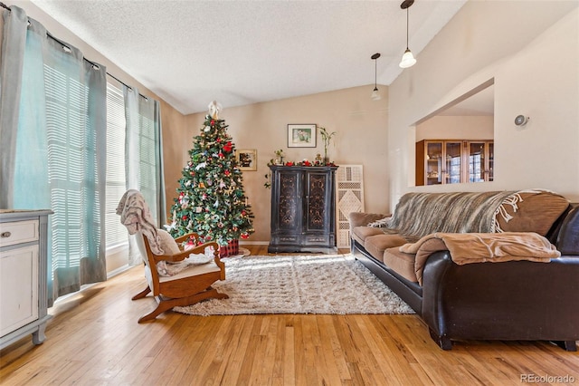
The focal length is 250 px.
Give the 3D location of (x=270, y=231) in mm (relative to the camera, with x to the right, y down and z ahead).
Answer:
(-329, 682, 4523)

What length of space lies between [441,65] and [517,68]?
1145mm

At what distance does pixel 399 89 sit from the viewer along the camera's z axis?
453cm

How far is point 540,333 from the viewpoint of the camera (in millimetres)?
1564

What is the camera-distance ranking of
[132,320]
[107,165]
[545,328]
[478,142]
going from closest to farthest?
[545,328] < [132,320] < [107,165] < [478,142]

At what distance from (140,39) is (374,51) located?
2994mm

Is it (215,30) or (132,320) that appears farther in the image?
(215,30)

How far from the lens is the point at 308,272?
3.19 meters

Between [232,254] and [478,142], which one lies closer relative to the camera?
[232,254]

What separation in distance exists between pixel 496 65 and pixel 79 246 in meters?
4.40

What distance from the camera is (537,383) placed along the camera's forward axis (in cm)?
134

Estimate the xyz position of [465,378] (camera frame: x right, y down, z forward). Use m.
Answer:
(0.96, 1.01, 1.38)

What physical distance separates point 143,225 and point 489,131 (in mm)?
6160

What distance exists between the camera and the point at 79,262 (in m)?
2.49

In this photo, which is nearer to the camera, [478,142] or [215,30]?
[215,30]

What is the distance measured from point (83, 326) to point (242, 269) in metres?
1.66

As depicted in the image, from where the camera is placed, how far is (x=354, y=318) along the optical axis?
80.9 inches

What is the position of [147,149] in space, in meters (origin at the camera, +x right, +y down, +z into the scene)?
(-2.08, -0.63, 3.75)

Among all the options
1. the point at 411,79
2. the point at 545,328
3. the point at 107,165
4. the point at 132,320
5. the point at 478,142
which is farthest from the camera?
the point at 478,142

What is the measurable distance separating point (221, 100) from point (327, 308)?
12.9 ft

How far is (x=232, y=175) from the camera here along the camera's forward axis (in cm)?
407

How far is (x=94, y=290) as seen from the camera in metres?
2.66

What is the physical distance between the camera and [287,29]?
9.34ft
